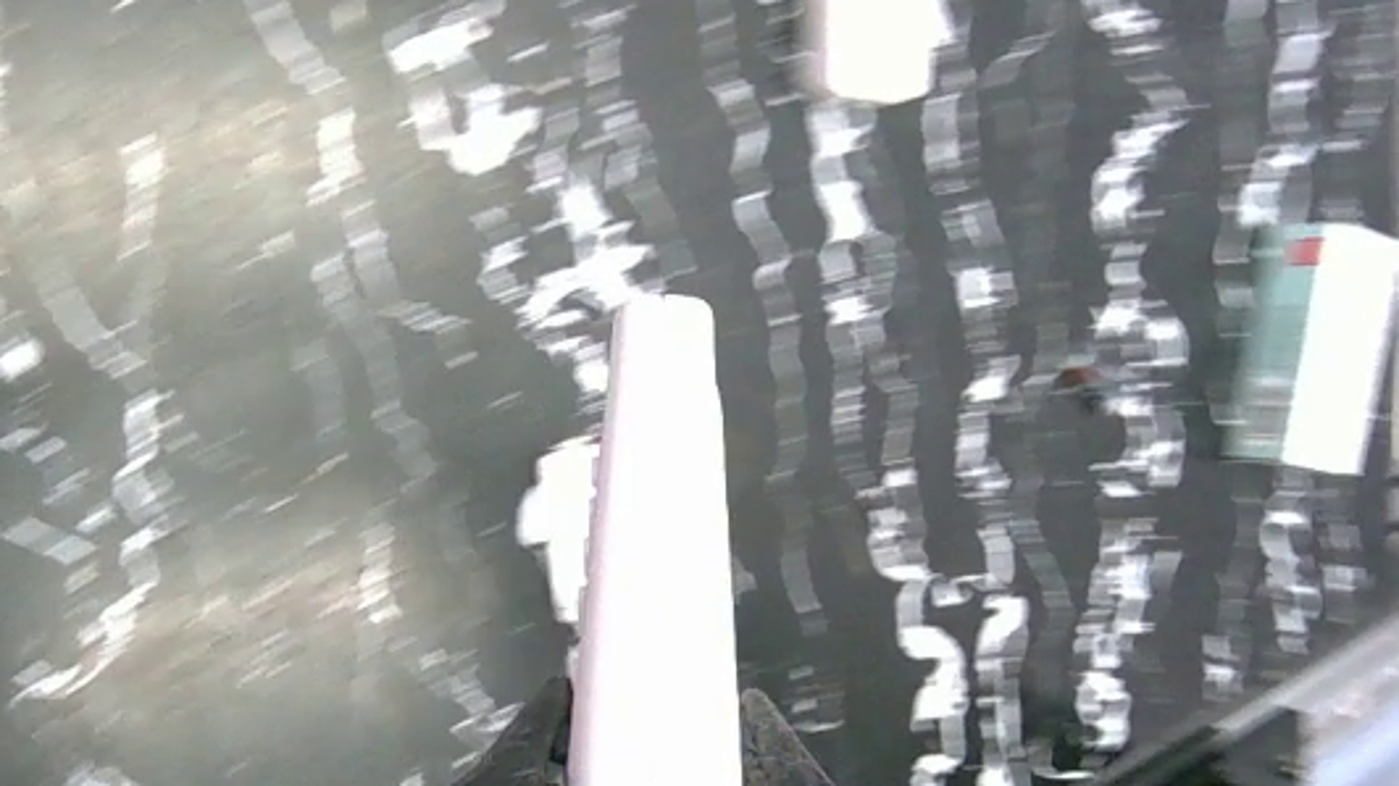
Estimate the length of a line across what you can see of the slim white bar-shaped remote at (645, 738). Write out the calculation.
Physical span ≈ 1.6 cm
Endpoints: (571, 738), (737, 738)
Span in pixels = 737 − 571 = 166 px
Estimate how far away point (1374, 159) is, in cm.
57.9
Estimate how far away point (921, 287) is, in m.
0.422
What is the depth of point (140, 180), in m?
0.276
